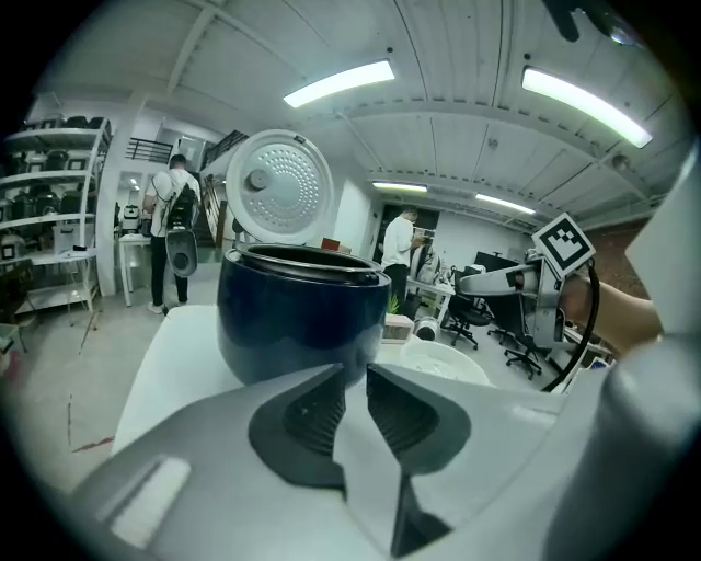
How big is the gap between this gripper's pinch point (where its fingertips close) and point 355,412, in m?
0.203

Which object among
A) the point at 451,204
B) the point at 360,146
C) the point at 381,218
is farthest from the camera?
the point at 381,218

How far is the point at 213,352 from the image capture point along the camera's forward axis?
10.41 inches

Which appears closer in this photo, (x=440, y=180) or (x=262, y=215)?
(x=262, y=215)

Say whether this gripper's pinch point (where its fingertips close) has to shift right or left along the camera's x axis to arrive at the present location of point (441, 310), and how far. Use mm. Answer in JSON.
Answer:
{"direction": "right", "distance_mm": 1015}

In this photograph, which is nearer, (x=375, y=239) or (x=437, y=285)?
(x=437, y=285)

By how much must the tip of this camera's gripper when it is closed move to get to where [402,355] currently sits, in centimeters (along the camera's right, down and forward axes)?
(10.5, 11.1, 24.1)

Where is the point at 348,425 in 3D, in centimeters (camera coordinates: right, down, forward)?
(-0.6, 22.1, 21.0)

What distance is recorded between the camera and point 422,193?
3.715 metres

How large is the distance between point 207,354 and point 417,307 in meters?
2.117

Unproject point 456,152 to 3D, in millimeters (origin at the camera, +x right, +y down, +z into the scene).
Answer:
(1670, -2106, 2002)

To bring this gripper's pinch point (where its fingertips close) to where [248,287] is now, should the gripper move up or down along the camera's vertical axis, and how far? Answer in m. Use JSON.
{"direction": "up", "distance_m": 0.049}

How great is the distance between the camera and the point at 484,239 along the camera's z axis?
12.296ft

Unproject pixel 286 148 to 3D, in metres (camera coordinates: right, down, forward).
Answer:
(-0.148, -0.302, 0.296)

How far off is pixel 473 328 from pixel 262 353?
12.059 ft

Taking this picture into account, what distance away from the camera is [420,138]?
197.1 cm

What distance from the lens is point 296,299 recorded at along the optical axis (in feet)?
0.496

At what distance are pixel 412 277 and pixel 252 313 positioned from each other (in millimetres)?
1896

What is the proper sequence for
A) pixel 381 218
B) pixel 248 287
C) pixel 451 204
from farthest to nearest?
1. pixel 381 218
2. pixel 451 204
3. pixel 248 287

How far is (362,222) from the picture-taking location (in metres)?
4.242

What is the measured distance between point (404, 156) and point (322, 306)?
357.8cm

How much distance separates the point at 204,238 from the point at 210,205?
1217 mm

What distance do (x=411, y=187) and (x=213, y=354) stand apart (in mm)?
3771

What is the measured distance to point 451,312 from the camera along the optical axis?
2307mm

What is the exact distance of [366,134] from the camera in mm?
2182

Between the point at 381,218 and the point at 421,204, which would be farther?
the point at 381,218

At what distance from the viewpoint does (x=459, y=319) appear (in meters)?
2.176
